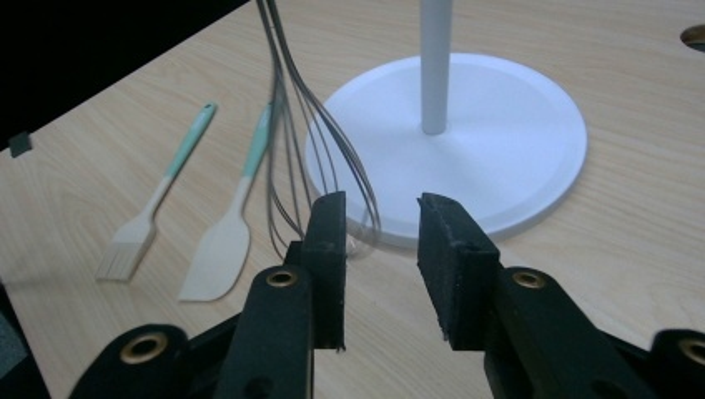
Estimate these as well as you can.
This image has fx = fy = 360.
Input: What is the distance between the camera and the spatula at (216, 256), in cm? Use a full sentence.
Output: The spatula at (216, 256) is at a depth of 25.7 centimeters.
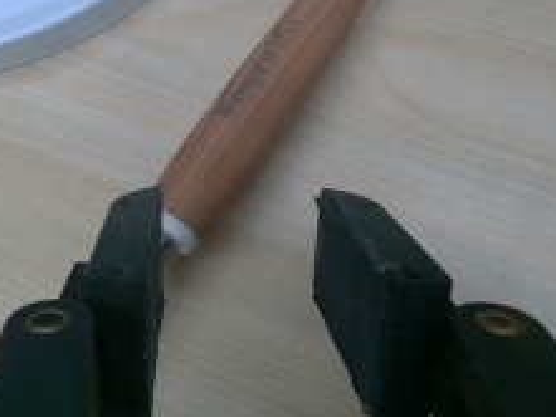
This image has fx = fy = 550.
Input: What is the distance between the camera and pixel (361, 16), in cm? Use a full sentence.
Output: Pixel (361, 16) is at a depth of 18.2 centimeters.
